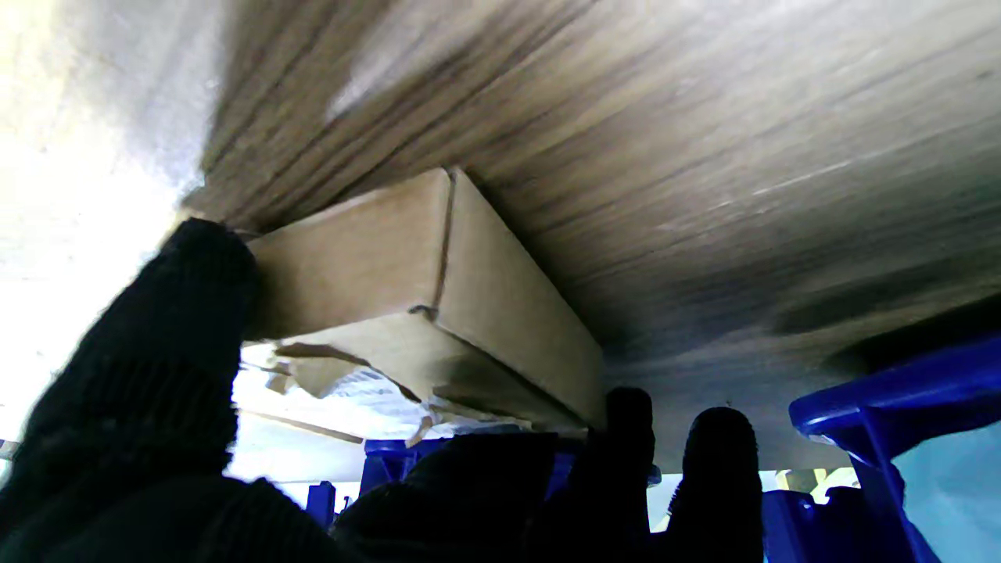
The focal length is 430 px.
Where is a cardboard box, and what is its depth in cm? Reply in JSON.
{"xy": [408, 286], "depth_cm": 6.7}
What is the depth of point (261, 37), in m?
0.066
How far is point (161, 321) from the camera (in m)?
0.063
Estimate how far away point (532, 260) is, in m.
0.100
